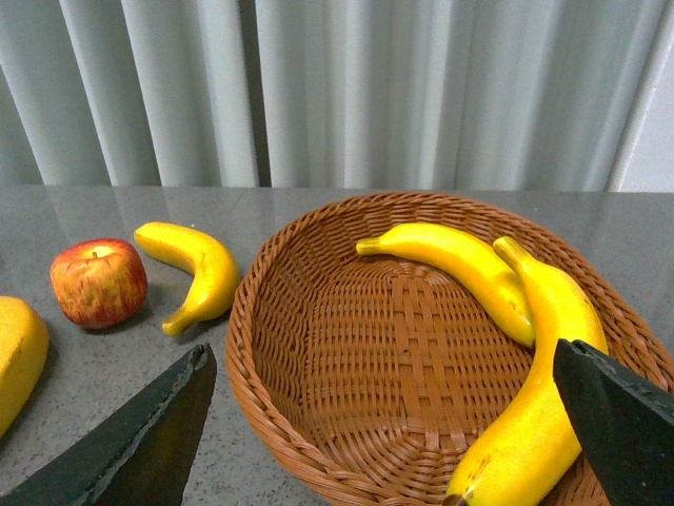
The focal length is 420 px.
Question: Please estimate how far the banana at (191,250) lies ahead of the gripper tips along its pointing axis. Give it in metres.
Answer: 0.267

Question: Exercise: find the lateral displacement from the fingertips to the banana at (191,250). Give it in metres. Positive means right.
Answer: -0.146

